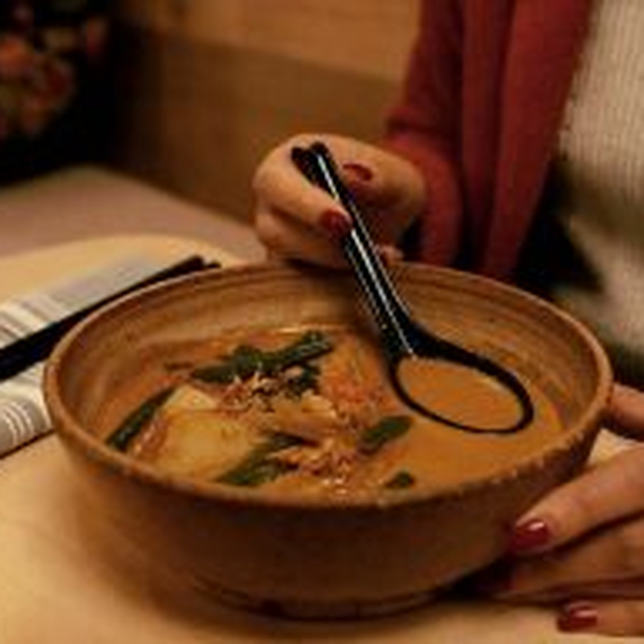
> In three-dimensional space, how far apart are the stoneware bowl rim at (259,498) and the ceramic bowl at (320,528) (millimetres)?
about 20 mm
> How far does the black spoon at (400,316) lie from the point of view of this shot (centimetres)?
about 63.8 cm
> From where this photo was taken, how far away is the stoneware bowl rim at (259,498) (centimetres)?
about 47.8 cm
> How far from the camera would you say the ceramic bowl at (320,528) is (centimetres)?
about 48.1 cm
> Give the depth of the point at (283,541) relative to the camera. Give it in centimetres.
about 48.5 cm
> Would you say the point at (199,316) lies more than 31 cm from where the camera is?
yes
